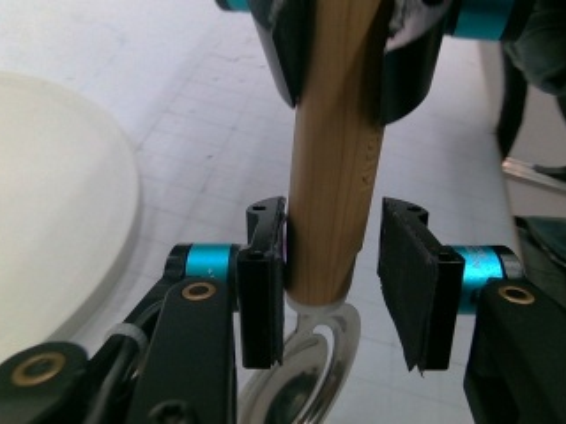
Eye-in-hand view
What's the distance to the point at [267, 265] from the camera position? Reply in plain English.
From the viewpoint of this photo, the point at [267, 265] is 7.1 cm away.
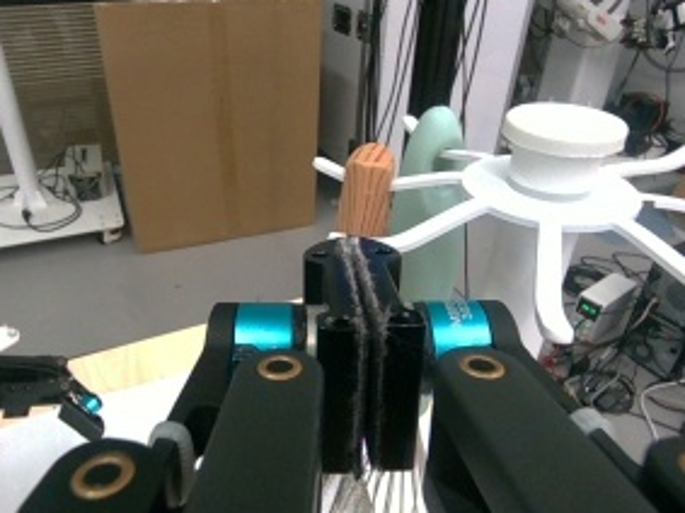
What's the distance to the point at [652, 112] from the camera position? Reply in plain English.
From the viewpoint of this photo, the point at [652, 112] is 290.2 cm away.
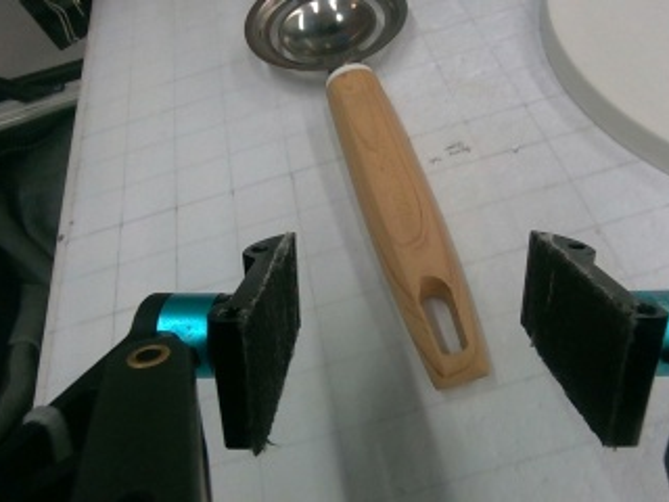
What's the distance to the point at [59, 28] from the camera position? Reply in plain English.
From the viewpoint of this photo, the point at [59, 28] is 145.7 cm away.
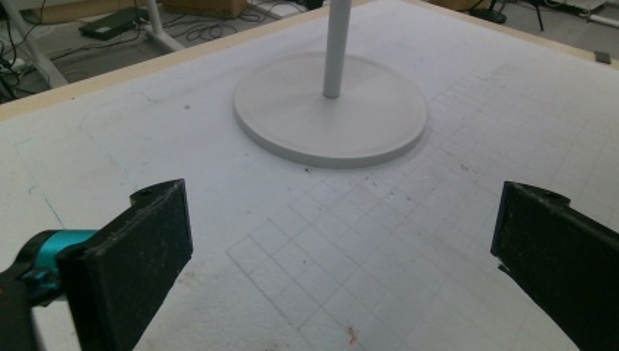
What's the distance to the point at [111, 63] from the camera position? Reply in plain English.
From the viewpoint of this photo, the point at [111, 63] is 160.2 cm away.
